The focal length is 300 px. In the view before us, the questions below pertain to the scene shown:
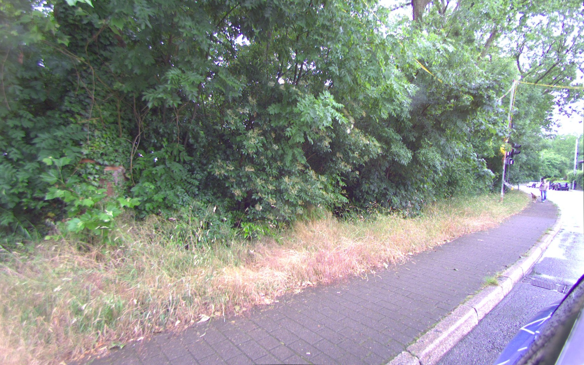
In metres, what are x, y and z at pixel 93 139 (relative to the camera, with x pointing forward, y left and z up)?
(3.88, 2.50, 0.49)

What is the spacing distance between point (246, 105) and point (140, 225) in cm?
214

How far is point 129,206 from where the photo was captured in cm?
350

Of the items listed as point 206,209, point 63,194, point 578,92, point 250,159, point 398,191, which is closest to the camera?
point 63,194

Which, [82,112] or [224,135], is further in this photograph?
[224,135]

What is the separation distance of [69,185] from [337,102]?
3.43m

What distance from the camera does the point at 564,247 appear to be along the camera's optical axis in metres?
6.87

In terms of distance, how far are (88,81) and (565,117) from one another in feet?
106

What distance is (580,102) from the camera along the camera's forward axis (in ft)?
65.1

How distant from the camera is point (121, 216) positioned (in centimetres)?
406

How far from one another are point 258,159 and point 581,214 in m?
16.9

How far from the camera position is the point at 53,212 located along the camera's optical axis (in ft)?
12.1

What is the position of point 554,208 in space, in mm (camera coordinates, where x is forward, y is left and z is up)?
(15141, -13333, -1427)

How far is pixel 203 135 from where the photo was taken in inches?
168

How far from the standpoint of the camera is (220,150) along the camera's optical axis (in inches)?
189

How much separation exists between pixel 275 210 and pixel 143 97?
99.7 inches

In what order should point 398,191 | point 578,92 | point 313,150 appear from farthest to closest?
point 578,92 → point 398,191 → point 313,150

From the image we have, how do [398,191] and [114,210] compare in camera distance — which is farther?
[398,191]

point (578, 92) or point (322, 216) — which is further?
point (578, 92)

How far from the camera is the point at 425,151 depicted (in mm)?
6852

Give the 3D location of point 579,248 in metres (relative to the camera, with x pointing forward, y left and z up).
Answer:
(6.80, -6.57, -1.50)

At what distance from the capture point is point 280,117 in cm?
450

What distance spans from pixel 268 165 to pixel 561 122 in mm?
28072
